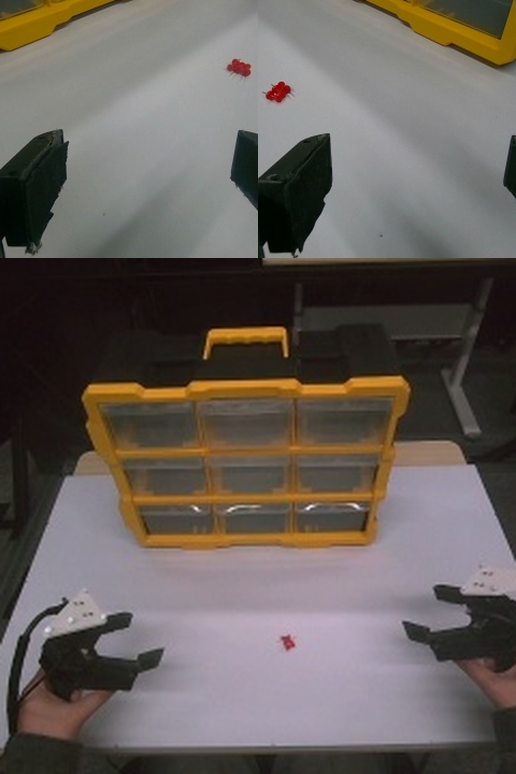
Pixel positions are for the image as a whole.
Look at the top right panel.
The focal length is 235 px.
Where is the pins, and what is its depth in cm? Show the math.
Position in the image: (279, 91)
Edge pixels: (269, 100), (287, 84)
Size in the image = sqrt((287 - 269)^2 + (100 - 84)^2) = 24 px
Physical size ≈ 2.4 cm
Depth = focal length * physical size / size in the image = 235 * 2.4 / 24 = 23.5 cm
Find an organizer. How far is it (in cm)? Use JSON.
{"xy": [468, 21], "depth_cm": 24.1}
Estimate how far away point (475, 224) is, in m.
0.148
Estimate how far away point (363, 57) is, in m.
0.264
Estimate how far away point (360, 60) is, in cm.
26.1
